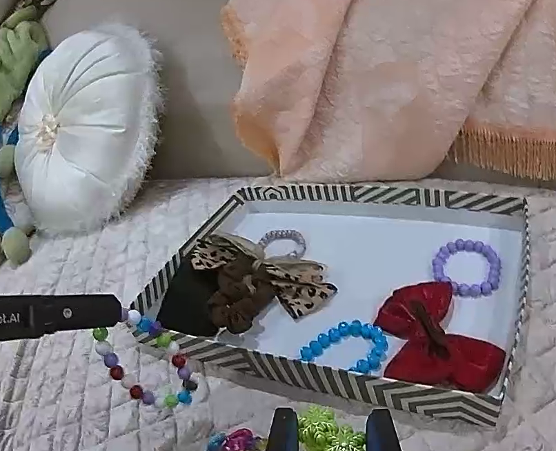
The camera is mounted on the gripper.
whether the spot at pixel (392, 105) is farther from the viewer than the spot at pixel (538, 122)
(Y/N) Y
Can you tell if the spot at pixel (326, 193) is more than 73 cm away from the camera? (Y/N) N
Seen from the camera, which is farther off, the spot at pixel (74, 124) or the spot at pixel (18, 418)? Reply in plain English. The spot at pixel (74, 124) lies farther out.
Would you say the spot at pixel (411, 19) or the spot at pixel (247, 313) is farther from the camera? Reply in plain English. That's the spot at pixel (411, 19).
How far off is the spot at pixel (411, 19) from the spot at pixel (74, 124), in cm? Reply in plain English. My estimate is 52.3 cm.
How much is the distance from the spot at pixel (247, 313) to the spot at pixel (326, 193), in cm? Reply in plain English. That's roughly 18.2 cm.
